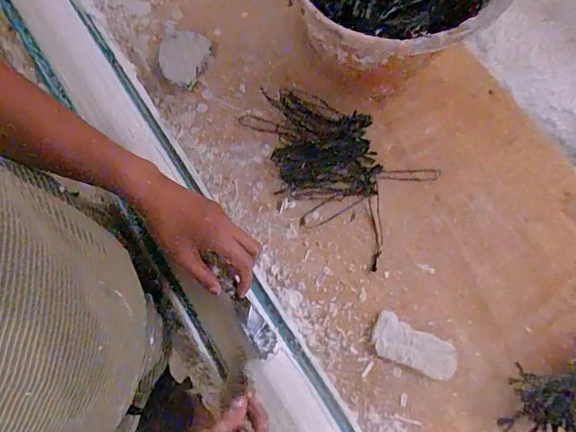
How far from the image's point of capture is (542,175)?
673mm

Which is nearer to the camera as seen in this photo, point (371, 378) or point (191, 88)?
point (371, 378)

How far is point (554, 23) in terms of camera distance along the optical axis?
62.61 inches

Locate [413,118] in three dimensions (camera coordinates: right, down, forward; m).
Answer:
(0.185, -0.145, 0.670)

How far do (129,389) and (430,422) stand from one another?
14.78 inches

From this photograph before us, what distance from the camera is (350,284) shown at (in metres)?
0.614

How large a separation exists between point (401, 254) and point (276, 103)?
28.5 centimetres

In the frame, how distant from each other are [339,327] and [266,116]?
0.318m

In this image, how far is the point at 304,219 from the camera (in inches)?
24.99

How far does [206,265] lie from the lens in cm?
50.2

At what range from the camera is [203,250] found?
1.627ft

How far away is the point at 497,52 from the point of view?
1.543m

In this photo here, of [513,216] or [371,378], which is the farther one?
[513,216]

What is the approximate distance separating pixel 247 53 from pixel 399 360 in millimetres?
494

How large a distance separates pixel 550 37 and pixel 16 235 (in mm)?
1783

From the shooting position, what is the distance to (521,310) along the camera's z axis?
2.034 ft

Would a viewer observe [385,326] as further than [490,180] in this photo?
No

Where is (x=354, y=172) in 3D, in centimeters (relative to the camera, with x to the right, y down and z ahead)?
(9.5, -6.3, 65.3)

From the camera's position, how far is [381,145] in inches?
25.97

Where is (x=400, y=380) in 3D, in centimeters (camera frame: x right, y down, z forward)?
(14.2, 20.9, 59.1)

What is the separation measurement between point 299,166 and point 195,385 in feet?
1.068
